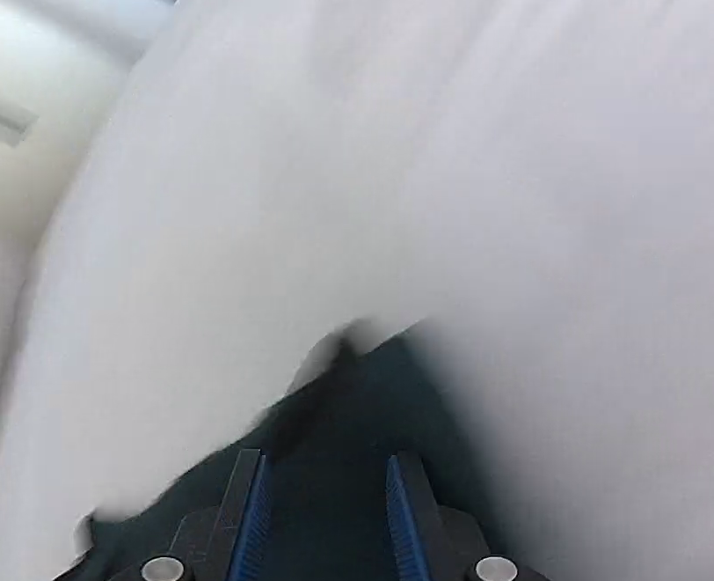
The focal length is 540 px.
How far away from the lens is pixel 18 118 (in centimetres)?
166.7

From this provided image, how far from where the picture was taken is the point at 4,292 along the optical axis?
1.12 m

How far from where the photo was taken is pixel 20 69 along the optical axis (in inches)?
62.02

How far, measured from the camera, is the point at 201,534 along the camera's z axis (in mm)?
83

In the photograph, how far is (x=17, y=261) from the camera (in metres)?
1.22

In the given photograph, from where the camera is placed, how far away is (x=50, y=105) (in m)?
1.67

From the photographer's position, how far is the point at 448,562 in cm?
7.8
